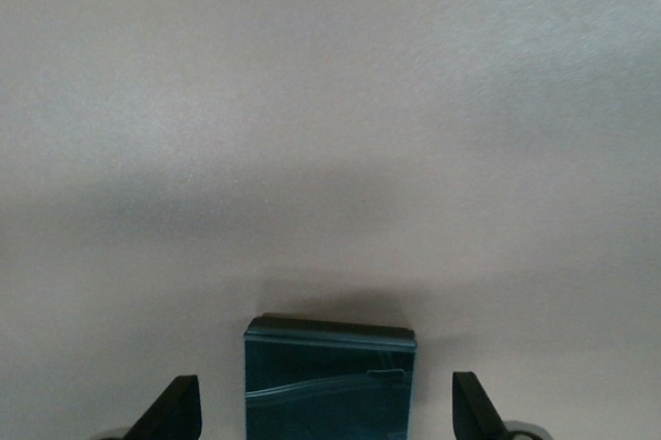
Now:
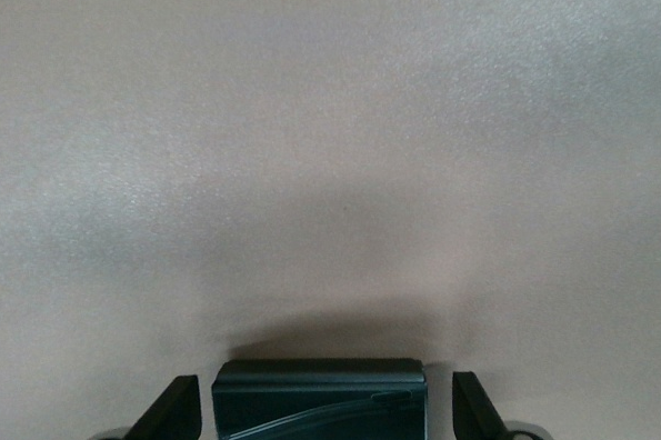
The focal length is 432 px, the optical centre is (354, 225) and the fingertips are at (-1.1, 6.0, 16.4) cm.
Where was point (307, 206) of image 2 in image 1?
[330, 193]
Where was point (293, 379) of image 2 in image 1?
[310, 338]
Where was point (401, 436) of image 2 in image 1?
[392, 413]
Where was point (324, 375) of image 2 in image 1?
[335, 334]
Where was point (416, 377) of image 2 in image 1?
[408, 342]
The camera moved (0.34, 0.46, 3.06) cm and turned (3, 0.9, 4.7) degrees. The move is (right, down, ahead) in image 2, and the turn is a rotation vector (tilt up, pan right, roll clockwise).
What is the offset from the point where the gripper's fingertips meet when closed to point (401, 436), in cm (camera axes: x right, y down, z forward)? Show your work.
In image 1: (392, 413)
Lens distortion: small
Without the rotation = (392, 413) rotated by (-3, -0.9, -4.7) degrees = (403, 437)
Parallax in x = 403 − 401 = 2 px, too small to triangulate
Depth ≈ 14.5 cm
Right of the camera = (x − centre x) × depth ÷ focal length = (401 − 354) × 14.5 ÷ 432 = 1.6 cm
Down from the camera = (y − centre y) × depth ÷ focal length = (436 − 225) × 14.5 ÷ 432 = 7.1 cm
From the fingertips = (right, down, depth) − fingertips = (1.6, 7.1, 14.5) − (-1.1, 6.0, 16.4) = (2.7, 1.1, -1.9) cm
Between the fingers? maybe
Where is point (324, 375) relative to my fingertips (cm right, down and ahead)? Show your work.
In image 1: (335, 334)
Lens distortion: small
Without the rotation = (335, 334) rotated by (-3, -0.9, -4.7) degrees = (338, 360)
Parallax in y = 360 − 375 = -15 px
Pixels from centre = 360 − 225 = 135 px
Depth = (focal length × move down − pixels from centre × move ahead) ÷ parallax = (432 × 0.46 − 135 × 3.06) ÷ (-15) = (198.72 − 413.1) ÷ (-15) = -214.38 ÷ (-15) = 14.3 cm
Right of the camera = (x − centre x) × depth ÷ focal length = (324 − 354) × 14.3 ÷ 432 = -1.0 cm
Down from the camera = (y − centre y) × depth ÷ focal length = (375 − 225) × 14.3 ÷ 432 = 5.0 cm
From the fingertips = (right, down, depth) − fingertips = (-1.0, 5.0, 14.3) − (-1.1, 6.0, 16.4) = (0.1, -1.0, -2.1) cm
Between the fingers? maybe
